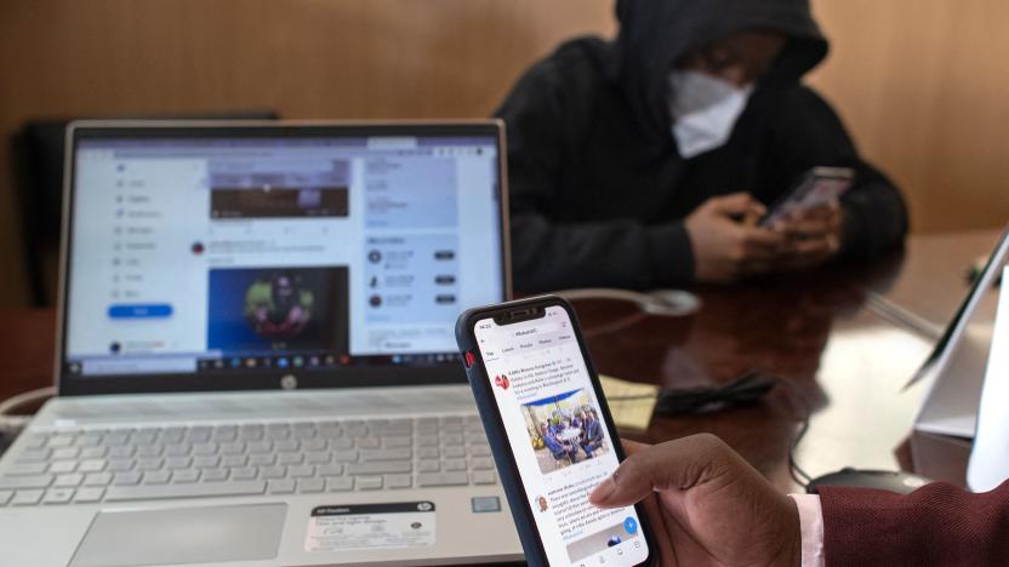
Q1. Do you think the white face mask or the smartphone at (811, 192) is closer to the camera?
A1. smartphone

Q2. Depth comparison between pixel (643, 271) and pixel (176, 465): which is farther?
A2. pixel (643, 271)

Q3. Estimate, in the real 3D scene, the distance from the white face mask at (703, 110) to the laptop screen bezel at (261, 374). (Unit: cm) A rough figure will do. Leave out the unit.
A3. 81

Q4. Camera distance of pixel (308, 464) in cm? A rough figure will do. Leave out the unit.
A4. 107

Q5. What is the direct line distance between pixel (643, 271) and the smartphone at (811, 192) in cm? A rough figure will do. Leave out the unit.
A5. 21

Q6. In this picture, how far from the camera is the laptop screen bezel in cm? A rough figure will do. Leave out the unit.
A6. 116

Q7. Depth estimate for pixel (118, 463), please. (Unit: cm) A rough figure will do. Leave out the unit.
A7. 106

